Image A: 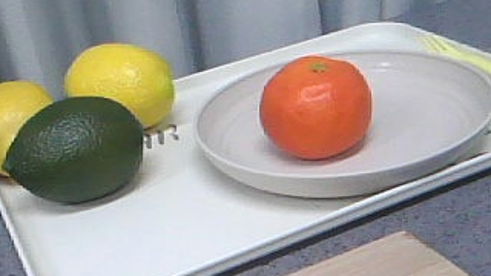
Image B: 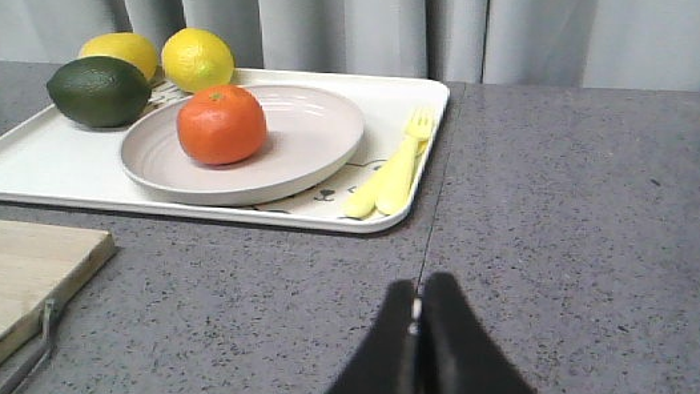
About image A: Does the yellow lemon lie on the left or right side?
left

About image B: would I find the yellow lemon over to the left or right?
left

